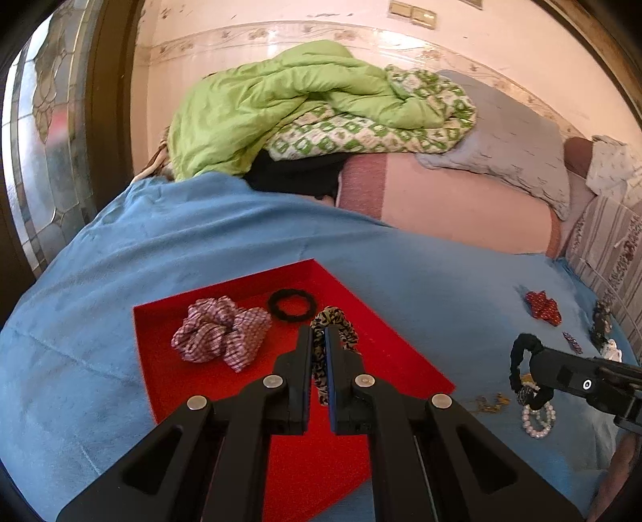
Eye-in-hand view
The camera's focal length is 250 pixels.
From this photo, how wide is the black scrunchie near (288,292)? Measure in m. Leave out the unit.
0.059
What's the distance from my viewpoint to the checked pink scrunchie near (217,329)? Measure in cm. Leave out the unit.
21.1
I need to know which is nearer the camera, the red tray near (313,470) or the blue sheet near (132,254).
red tray
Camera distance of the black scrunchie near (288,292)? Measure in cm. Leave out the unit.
30.6
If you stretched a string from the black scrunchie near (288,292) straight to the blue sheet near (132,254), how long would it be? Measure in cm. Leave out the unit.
25.2
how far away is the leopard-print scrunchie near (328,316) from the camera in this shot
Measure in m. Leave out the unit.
0.135
